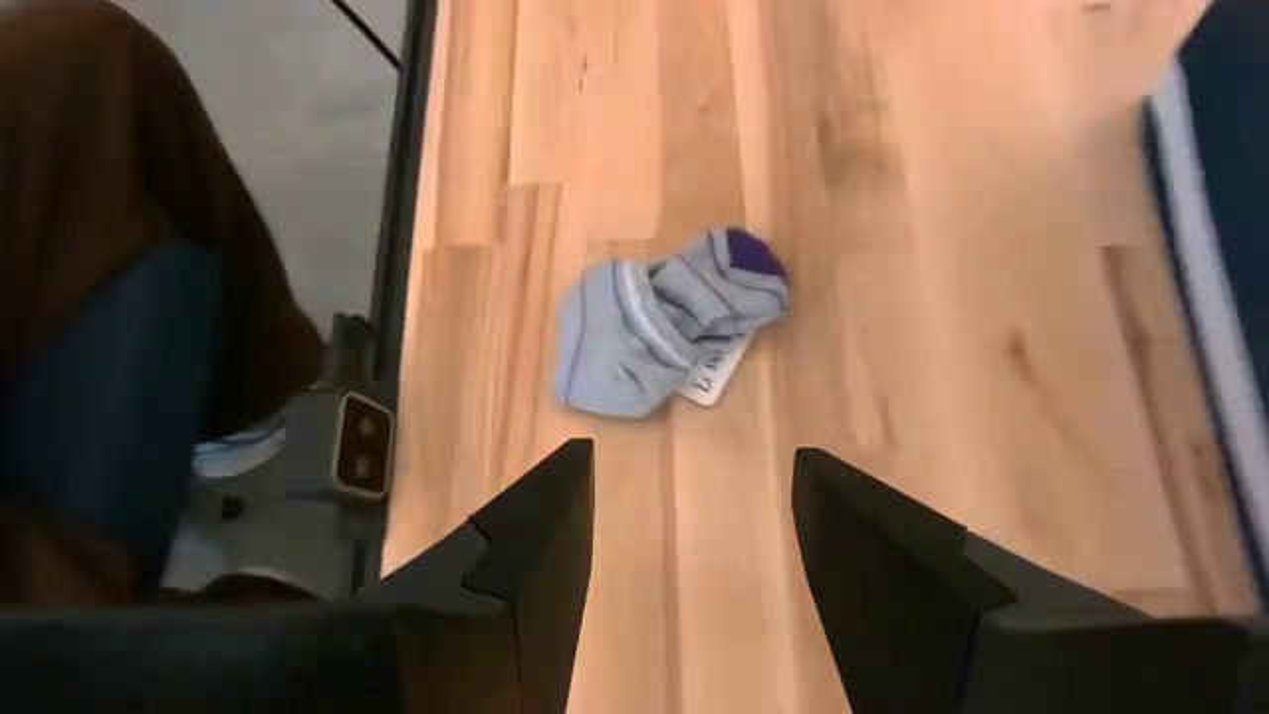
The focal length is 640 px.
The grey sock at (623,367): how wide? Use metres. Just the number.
0.063
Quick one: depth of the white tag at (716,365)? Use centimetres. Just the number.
32.0
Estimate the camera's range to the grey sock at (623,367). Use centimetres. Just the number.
29.5
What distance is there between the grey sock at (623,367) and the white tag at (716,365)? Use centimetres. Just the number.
5.2
